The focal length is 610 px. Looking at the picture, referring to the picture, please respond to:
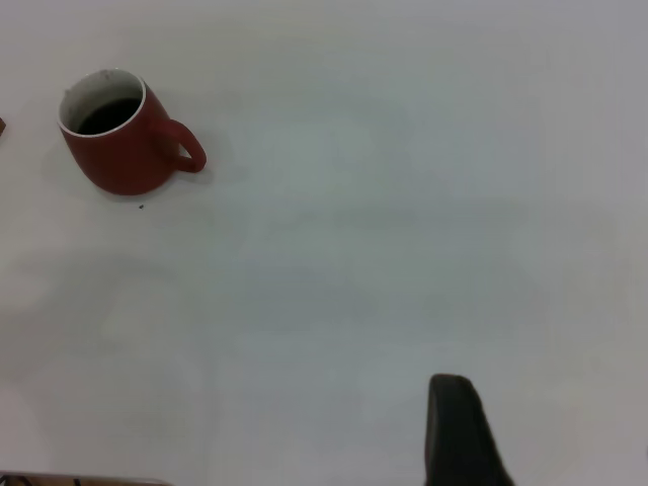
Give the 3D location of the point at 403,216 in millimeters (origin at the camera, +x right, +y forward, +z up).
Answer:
(77, 556, 29)

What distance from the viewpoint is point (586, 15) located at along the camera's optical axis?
666mm

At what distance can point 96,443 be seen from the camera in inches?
18.65

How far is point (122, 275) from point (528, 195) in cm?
36.9

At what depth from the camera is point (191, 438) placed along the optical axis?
1.544ft

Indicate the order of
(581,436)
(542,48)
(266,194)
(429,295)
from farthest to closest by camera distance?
(542,48)
(266,194)
(429,295)
(581,436)

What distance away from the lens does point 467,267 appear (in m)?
0.526

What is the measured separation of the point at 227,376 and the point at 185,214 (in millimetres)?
165

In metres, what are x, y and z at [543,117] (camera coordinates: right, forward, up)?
(0.217, 0.601, 0.126)

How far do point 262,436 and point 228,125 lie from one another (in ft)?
1.032

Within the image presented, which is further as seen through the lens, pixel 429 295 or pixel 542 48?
pixel 542 48

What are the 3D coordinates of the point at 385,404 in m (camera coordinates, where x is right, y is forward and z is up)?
(0.051, 0.473, -0.120)

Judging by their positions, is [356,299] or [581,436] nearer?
[581,436]

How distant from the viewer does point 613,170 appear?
1.854ft

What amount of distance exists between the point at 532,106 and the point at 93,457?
501mm

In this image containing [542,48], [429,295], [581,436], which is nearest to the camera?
[581,436]

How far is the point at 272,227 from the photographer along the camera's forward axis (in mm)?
561

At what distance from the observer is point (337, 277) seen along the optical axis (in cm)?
53.0

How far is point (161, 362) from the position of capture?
50.3 cm

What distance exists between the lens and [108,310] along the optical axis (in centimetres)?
53.1

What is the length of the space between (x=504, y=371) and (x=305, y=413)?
0.517ft

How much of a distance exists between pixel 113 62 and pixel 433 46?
34.8cm

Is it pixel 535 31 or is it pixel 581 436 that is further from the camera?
pixel 535 31
